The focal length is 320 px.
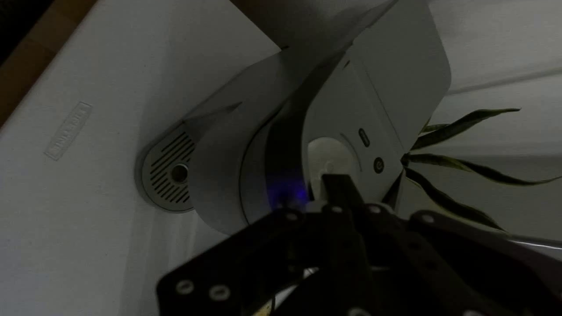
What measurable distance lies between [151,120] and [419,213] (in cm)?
40.7

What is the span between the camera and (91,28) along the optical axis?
40.6cm

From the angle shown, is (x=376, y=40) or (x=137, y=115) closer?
(x=376, y=40)

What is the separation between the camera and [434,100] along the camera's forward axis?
32.0 cm

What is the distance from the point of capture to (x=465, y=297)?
0.074 metres

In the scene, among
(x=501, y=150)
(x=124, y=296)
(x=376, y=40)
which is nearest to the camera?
(x=376, y=40)

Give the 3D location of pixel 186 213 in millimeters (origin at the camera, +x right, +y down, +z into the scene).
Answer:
(-139, 81, 475)

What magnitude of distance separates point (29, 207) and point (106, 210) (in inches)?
3.07

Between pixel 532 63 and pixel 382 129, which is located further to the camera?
pixel 532 63

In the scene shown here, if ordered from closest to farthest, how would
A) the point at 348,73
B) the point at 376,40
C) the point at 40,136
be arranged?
the point at 348,73
the point at 376,40
the point at 40,136

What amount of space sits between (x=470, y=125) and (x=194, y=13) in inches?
17.07

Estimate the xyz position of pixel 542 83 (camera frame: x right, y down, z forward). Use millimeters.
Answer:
(566, -165, 699)

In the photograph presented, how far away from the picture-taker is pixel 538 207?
0.862 m

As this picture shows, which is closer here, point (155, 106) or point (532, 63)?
point (155, 106)

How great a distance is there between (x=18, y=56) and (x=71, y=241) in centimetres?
23.2

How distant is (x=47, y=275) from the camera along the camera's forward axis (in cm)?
37.2

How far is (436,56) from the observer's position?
0.326m

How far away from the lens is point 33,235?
365 millimetres

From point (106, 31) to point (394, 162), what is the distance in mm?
391

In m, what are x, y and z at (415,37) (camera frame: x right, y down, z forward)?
(0.127, -0.114, 0.303)

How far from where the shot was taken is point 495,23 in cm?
61.2

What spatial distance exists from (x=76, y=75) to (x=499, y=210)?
3.446 feet

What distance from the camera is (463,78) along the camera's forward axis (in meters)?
0.772
